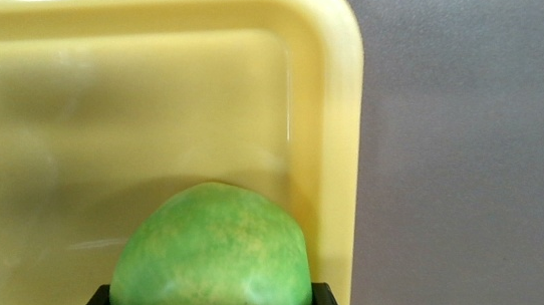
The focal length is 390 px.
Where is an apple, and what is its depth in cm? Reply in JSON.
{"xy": [211, 286], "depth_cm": 12.4}
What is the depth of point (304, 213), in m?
0.167
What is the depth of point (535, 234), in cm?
18.8
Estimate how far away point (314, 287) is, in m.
0.146
